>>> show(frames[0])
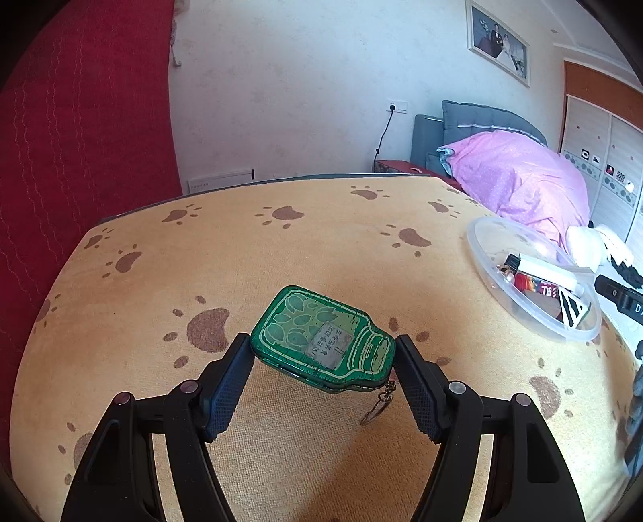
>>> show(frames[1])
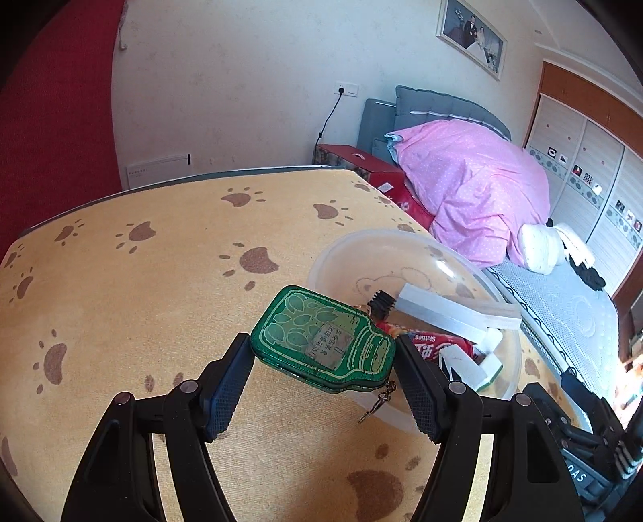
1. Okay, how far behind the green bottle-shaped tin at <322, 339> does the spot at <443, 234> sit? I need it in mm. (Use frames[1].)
985
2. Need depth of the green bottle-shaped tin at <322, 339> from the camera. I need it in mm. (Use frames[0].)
109
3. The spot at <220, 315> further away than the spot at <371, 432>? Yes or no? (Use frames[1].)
Yes
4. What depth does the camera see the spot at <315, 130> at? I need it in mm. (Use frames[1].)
1380
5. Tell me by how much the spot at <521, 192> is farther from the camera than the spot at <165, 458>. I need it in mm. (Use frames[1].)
796
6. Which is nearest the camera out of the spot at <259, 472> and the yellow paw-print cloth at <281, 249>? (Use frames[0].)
spot at <259, 472>
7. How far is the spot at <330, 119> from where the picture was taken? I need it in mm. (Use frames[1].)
1373
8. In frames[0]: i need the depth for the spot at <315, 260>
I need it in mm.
247
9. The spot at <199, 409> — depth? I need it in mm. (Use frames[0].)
65
